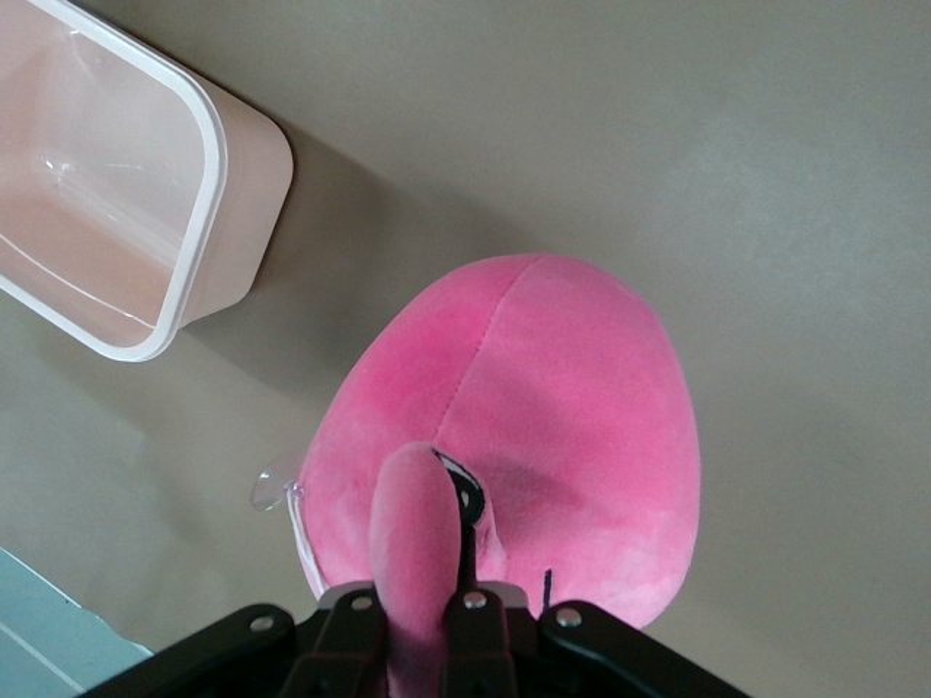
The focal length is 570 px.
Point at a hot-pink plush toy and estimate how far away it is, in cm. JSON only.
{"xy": [528, 370], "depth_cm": 18.3}
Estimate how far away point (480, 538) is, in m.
0.155
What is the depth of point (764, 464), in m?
0.478
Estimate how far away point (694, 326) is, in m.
0.465
